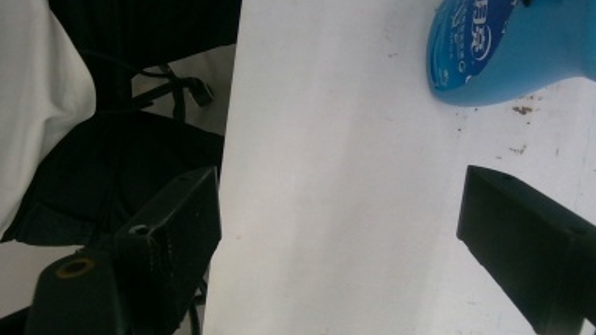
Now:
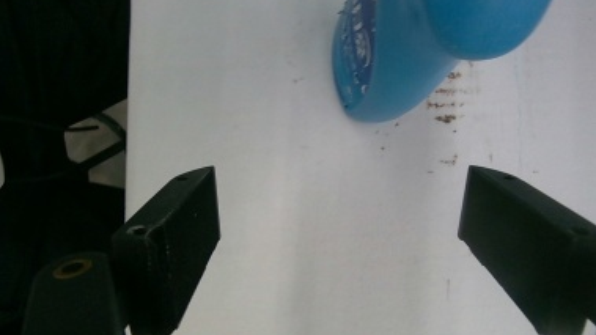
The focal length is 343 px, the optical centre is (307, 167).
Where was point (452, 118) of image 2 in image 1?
[528, 111]
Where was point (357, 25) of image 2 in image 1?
[479, 19]
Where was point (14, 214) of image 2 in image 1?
[103, 142]
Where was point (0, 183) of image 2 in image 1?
[92, 111]
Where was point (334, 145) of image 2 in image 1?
[415, 121]
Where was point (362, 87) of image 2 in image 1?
[467, 76]
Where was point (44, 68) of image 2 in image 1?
[136, 6]
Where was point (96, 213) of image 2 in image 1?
[172, 150]
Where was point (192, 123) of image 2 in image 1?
[291, 84]
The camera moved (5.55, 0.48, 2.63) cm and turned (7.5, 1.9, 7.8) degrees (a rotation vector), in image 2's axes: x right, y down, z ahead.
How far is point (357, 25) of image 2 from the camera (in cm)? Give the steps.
Same point in image 1: (479, 19)
Lens distortion: small
Without the rotation = (479, 19) rotated by (-7.5, -1.9, -7.8) degrees = (440, 52)
Shift in x = 440 − 357 = 83 px
Pixels from centre = 440 − 307 = 133 px
Depth = (focal length × move right − pixels from centre × move ahead) / shift = (343 × 5.55 − 133 × 2.63) / 83 = (1903.65 − 349.79) / 83 = 1553.86 / 83 = 18.7 cm
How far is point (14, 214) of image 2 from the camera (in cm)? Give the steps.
Same point in image 1: (103, 142)
Lens distortion: small
Without the rotation = (103, 142) rotated by (-7.5, -1.9, -7.8) degrees = (88, 216)
Shift in x = 88 − 14 = 74 px
Pixels from centre = 88 − 307 = -219 px
Depth = (focal length × move right − pixels from centre × move ahead) / shift = (343 × 5.55 − (-219) × 2.63) / 74 = (1903.65 − (-575.97)) / 74 = 2479.62 / 74 = 33.5 cm
